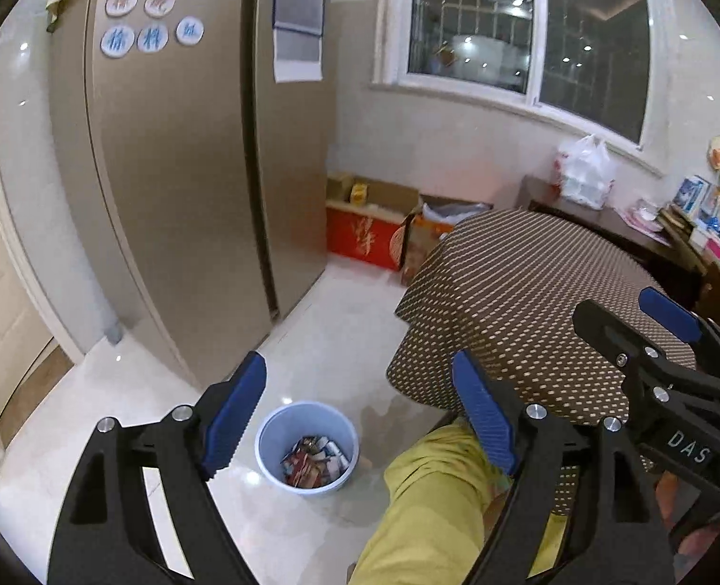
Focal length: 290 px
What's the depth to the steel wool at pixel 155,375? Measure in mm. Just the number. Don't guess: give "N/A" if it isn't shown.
N/A
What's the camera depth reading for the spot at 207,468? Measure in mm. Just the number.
66
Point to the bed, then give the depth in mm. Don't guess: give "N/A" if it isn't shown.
N/A
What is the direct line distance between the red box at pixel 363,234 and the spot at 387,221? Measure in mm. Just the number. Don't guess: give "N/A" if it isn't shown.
177
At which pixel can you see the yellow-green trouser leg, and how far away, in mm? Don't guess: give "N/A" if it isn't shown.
429,515, 306 millimeters
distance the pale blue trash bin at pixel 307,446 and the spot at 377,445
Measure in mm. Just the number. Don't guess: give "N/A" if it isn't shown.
230
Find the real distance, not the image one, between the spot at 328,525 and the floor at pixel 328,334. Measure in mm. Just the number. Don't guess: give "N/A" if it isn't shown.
749
